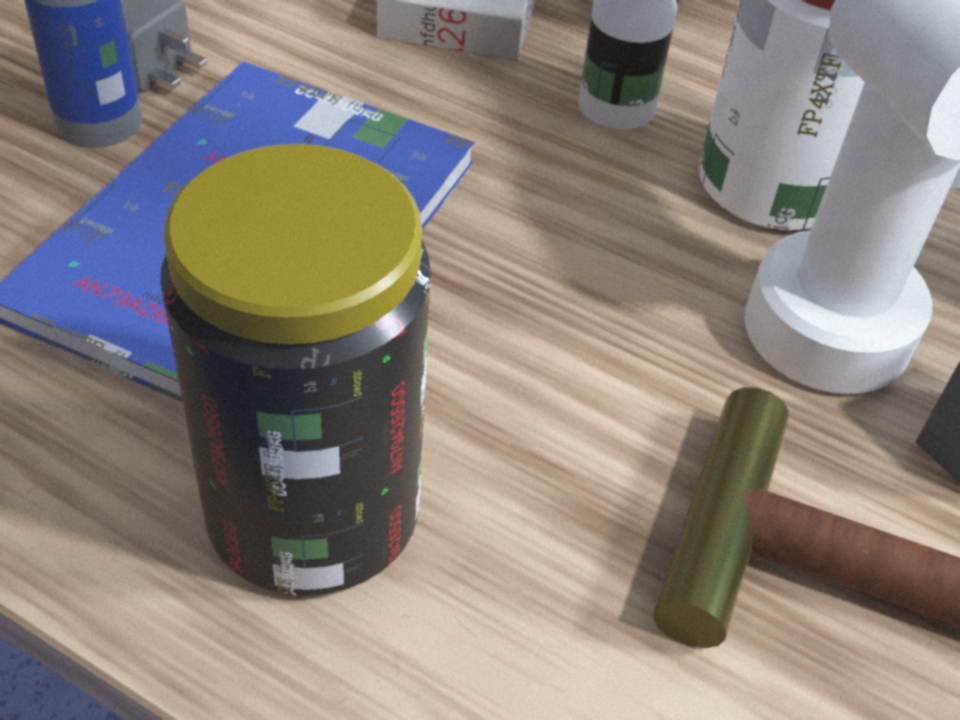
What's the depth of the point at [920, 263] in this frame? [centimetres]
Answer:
58.9 cm
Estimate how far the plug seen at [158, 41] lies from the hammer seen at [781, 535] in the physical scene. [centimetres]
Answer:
40.7 cm
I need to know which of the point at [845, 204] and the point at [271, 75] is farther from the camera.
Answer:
the point at [271, 75]
